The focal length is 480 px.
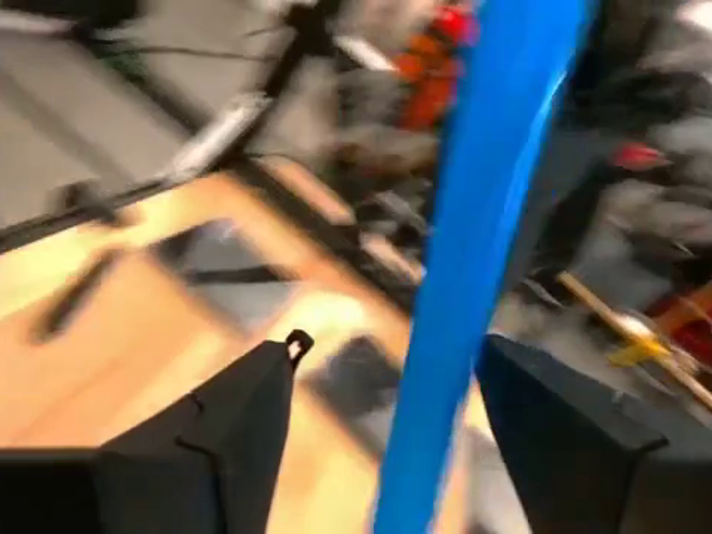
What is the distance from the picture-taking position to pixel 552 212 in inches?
7.51

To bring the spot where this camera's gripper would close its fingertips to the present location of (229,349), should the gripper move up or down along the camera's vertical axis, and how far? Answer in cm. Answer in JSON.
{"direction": "down", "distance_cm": 5.0}

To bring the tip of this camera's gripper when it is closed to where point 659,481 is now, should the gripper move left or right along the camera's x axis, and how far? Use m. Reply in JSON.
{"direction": "right", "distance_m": 0.028}

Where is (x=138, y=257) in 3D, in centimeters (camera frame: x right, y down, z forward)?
(-18.8, -0.8, 41.0)

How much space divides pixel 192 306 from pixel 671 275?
1.122ft

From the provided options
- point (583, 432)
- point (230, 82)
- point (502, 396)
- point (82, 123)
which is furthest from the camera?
point (230, 82)

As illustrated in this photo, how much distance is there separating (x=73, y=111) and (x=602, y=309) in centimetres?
244.2

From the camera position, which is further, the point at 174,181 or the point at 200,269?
the point at 174,181

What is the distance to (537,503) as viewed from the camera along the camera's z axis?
0.08 meters

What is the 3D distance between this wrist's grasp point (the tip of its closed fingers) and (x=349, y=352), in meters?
0.40

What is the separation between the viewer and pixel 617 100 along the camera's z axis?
0.20 m

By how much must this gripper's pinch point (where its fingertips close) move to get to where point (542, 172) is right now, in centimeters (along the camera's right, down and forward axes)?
(6.2, -5.4, 7.1)

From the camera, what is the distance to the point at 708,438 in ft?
0.21

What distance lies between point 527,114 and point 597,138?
0.12 meters

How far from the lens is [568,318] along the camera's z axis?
239.1cm

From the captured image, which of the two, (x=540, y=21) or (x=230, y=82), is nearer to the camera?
(x=540, y=21)

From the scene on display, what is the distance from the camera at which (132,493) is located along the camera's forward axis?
1.55 inches

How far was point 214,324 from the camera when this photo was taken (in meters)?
0.41

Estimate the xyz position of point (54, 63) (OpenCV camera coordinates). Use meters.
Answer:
(-1.337, -0.902, 2.080)

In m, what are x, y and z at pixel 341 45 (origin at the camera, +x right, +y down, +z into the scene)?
(-0.017, -0.257, 0.560)

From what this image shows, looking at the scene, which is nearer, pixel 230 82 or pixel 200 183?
pixel 200 183

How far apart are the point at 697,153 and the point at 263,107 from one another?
48.8cm

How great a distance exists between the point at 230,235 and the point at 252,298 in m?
0.09

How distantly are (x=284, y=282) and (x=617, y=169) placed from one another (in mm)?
388

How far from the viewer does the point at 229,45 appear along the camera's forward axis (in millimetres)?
3597

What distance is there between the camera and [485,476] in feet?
1.62

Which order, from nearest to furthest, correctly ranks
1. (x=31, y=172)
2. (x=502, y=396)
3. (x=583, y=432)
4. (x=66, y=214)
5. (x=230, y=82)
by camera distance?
(x=583, y=432) < (x=502, y=396) < (x=66, y=214) < (x=31, y=172) < (x=230, y=82)
